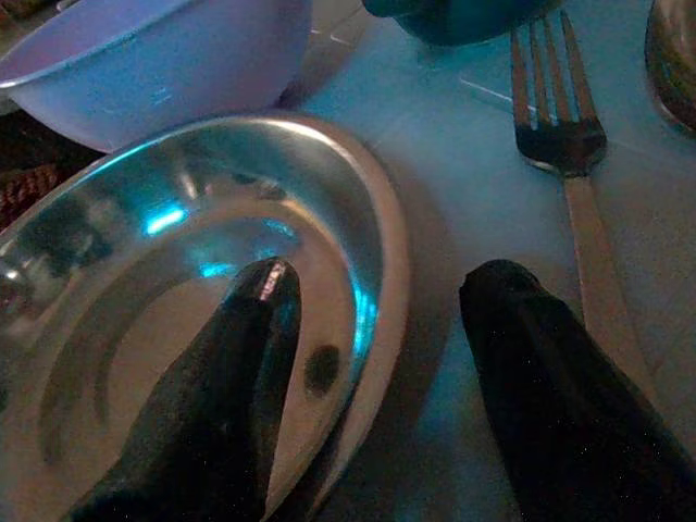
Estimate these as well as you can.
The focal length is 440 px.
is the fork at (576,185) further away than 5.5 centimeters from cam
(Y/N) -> Y.
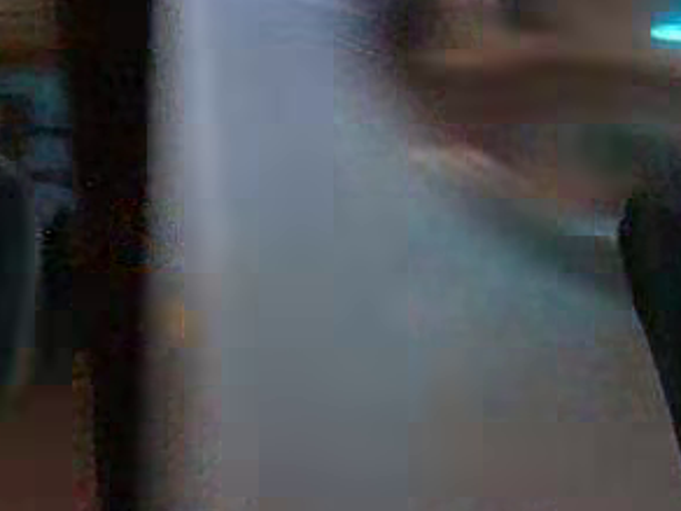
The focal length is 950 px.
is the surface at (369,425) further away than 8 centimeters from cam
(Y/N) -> Y.
